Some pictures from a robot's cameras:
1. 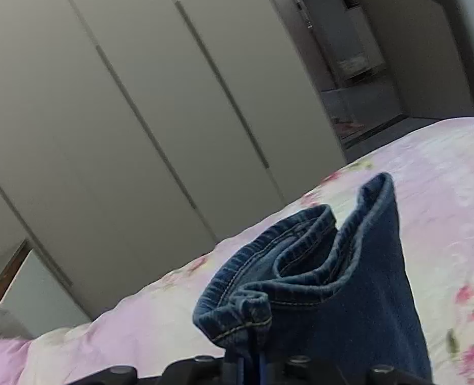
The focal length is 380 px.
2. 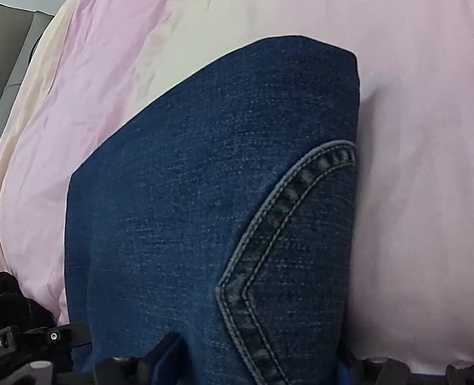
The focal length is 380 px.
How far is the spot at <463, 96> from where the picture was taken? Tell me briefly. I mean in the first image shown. About 7.0 ft from the camera.
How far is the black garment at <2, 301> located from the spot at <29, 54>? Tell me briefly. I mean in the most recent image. It's about 2.5 ft.
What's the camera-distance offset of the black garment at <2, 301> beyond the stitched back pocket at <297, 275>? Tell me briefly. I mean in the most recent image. by 1.2 ft
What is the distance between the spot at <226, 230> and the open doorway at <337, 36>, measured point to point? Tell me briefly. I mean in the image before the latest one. approx 10.8 ft
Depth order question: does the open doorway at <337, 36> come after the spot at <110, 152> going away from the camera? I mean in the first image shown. yes
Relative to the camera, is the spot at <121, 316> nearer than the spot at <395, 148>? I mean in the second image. no
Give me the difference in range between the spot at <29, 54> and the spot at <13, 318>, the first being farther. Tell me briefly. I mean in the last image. Just about 1.6 ft.
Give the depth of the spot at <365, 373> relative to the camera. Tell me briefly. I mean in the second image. The depth is 0.3 ft.
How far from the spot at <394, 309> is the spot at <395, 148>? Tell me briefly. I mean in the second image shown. That's roughly 0.2 ft.
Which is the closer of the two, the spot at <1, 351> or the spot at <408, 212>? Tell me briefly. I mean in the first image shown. The spot at <408, 212>.
